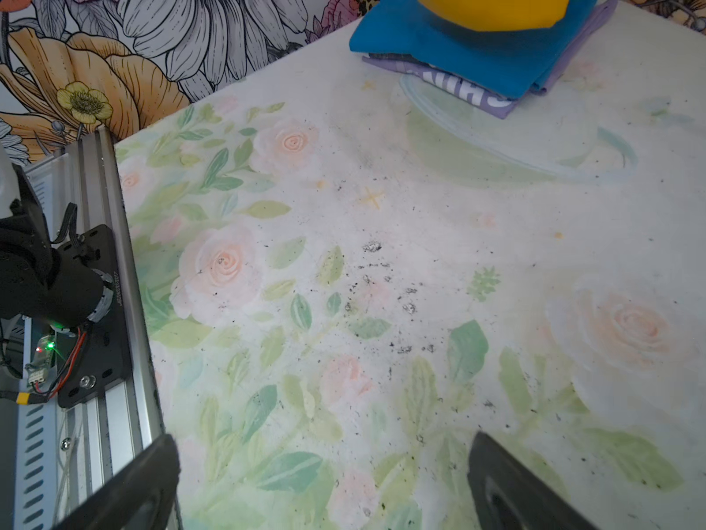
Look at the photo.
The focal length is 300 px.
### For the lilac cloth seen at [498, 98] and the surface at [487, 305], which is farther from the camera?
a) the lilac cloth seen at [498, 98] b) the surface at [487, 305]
a) the lilac cloth seen at [498, 98]

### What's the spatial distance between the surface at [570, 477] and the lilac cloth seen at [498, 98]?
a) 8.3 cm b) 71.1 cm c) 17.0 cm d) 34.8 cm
d) 34.8 cm

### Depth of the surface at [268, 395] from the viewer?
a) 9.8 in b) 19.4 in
a) 9.8 in

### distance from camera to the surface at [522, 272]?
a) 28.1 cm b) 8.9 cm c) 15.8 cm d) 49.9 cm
a) 28.1 cm

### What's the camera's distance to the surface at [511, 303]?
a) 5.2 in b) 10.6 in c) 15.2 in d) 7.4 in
b) 10.6 in

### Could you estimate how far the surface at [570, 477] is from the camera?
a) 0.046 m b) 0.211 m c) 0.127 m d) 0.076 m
b) 0.211 m

